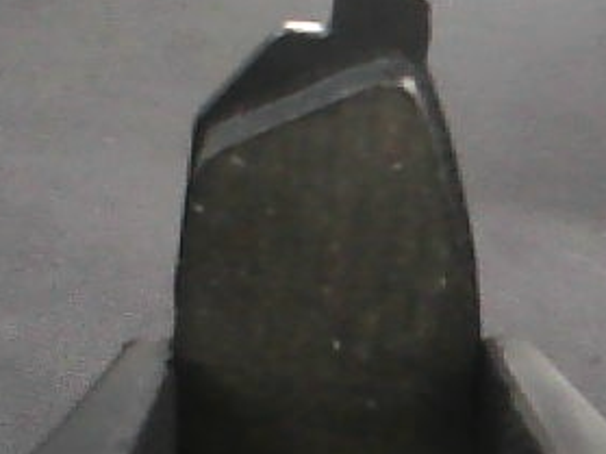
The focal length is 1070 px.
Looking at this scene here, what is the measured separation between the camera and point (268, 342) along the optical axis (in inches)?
3.59

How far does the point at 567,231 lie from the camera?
678 millimetres

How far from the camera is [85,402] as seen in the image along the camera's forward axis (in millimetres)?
106

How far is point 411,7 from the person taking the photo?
0.381 feet

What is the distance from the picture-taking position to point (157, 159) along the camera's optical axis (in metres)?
0.65

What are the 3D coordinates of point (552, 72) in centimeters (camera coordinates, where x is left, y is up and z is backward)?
(-20.3, 12.6, -86.3)

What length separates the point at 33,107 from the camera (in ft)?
2.25

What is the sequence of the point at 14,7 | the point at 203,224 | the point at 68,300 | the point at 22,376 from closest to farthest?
the point at 203,224
the point at 22,376
the point at 68,300
the point at 14,7

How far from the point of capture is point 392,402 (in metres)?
0.12

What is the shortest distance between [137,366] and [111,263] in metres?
0.45

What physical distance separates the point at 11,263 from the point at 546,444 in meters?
0.48

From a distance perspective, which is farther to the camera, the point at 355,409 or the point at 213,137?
the point at 355,409

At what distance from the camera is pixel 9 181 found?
612mm

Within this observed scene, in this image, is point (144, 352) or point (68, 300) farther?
point (68, 300)

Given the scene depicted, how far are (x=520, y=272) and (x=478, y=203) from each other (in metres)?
0.07

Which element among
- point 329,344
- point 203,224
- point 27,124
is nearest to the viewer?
point 203,224

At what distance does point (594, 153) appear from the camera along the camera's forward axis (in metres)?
0.76

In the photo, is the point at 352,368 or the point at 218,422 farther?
the point at 352,368

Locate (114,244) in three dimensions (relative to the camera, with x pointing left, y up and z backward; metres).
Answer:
(0.099, -0.009, -0.569)

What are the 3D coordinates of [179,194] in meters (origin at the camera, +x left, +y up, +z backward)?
(0.070, 0.019, -0.611)

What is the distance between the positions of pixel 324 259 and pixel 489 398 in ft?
0.10

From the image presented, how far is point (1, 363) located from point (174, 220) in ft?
0.45

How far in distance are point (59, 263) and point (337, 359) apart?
1.488 feet
